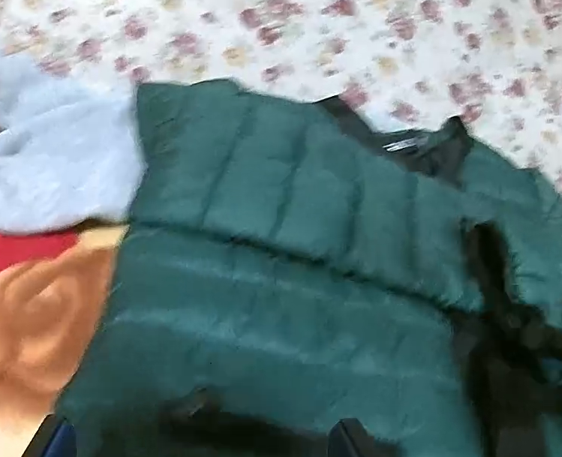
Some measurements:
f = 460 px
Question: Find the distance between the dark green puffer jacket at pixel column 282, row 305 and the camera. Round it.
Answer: 25 cm

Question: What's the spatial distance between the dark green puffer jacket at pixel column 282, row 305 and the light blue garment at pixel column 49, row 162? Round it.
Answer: 27 cm

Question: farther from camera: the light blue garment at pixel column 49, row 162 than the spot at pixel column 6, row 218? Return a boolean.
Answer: true

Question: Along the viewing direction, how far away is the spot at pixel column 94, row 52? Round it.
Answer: 47 cm

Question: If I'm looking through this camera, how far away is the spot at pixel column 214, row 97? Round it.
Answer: 37 cm

